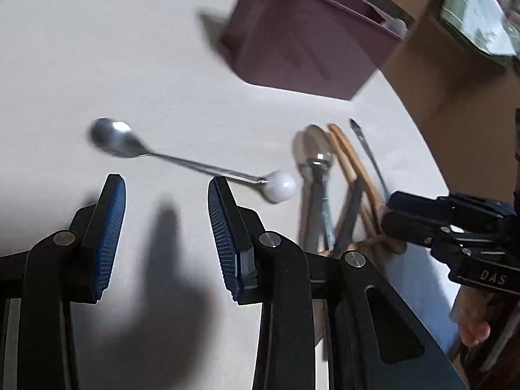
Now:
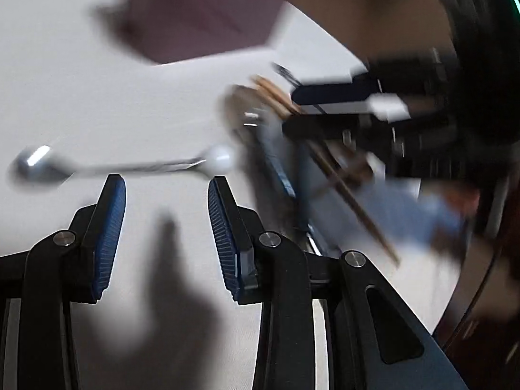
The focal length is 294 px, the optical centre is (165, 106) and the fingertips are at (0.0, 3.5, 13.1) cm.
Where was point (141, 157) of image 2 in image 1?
[211, 161]
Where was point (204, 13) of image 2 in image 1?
[299, 50]
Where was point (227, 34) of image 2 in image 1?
[315, 77]
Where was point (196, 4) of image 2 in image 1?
[294, 39]
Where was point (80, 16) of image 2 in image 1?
[185, 16]
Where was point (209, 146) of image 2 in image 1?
[276, 170]
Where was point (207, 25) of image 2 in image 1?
[300, 62]
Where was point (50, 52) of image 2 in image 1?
[149, 39]
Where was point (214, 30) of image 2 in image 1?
[304, 69]
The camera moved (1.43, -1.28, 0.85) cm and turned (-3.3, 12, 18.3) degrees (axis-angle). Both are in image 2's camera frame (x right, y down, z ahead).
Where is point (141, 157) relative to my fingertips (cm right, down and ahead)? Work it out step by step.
Same point in image 1: (211, 161)
Lens distortion: small
Corrected for the turn = (211, 161) rotated by (3.3, -12, -18.3) degrees = (162, 136)
Shift in x = 162 - 141 = 21 px
Pixels from centre = 162 - 165 = -3 px
Depth = (focal length * move right - pixels from centre * move ahead) / shift = (294 * 1.43 - (-3) * 0.85) / 21 = (420.42 - (-2.55)) / 21 = 422.97 / 21 = 20.1 cm
Right of the camera = (x - centre x) * depth / focal length = (141 - 165) * 20.1 / 294 = -1.6 cm
Down from the camera = (y - centre y) * depth / focal length = (157 - 106) * 20.1 / 294 = 3.5 cm
From the fingertips = (right, down, depth) - fingertips = (-1.6, 3.5, 20.1) - (0.0, 3.5, 13.1) = (-1.6, 0.0, 7.0) cm
Between the fingers? no
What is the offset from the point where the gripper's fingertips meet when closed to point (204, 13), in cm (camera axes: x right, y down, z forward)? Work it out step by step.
Same point in image 1: (299, 50)
Lens distortion: too large to triangulate
Depth by eye ≈ 24.9 cm
Right of the camera ≈ 3.4 cm
Down from the camera ≈ -8.2 cm
From the fingertips = (right, down, depth) - fingertips = (3.4, -8.2, 24.9) - (0.0, 3.5, 13.1) = (3.4, -11.7, 11.8) cm
Between the fingers? no
